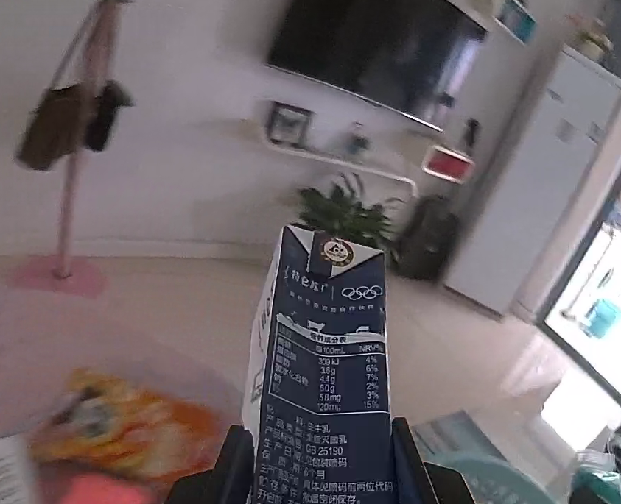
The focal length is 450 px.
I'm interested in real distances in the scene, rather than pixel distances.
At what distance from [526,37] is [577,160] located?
2.513 ft

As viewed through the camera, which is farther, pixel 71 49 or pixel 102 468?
pixel 71 49

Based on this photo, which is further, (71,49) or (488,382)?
(488,382)

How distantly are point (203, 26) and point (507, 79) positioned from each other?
1753mm

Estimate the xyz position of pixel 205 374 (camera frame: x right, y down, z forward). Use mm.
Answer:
(-78, 90, 323)

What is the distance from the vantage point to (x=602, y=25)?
2.23 meters

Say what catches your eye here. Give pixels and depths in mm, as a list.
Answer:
- dark blue milk carton (321,427): 104 mm

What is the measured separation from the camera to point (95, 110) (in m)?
1.22

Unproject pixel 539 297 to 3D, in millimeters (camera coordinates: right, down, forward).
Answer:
(1539, 264, 2773)

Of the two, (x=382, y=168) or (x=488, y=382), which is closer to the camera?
(x=488, y=382)

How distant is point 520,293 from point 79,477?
3023mm

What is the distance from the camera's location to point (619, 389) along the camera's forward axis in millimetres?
2386

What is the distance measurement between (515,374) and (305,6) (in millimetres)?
1992

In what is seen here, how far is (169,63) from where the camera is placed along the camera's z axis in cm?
148.3

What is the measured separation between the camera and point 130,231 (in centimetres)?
173.4

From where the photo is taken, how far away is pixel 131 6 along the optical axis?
1297mm

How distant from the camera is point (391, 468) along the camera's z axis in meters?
0.10

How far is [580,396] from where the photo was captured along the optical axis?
2.20 meters
